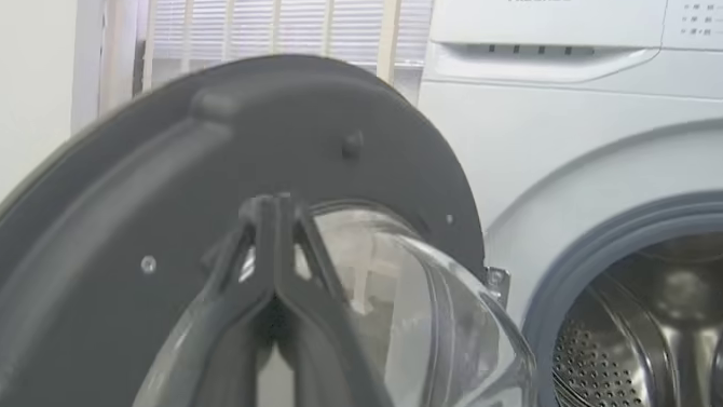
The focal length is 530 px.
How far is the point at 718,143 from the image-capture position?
1.542ft

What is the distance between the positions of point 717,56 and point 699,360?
29.2 cm

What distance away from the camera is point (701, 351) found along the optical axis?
1.875 feet

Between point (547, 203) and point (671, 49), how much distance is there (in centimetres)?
16.7

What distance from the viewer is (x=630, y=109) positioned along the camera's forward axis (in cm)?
48.3

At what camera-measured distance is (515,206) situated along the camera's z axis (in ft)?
1.773

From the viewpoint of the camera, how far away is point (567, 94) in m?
0.501

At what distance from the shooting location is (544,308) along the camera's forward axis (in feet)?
1.816

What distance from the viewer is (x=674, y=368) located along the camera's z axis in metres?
0.576

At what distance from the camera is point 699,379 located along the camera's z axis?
57.2 cm

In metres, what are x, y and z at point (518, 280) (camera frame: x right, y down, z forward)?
(0.148, 0.072, 0.556)

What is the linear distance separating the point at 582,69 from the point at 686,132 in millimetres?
95

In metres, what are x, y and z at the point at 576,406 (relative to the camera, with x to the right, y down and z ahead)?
(0.204, 0.193, 0.577)

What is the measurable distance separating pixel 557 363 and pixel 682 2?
34.3 centimetres

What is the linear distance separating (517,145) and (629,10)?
0.149 m

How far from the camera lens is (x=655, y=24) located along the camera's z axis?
1.521 feet

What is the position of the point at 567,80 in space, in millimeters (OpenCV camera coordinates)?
(184, -112, 500)
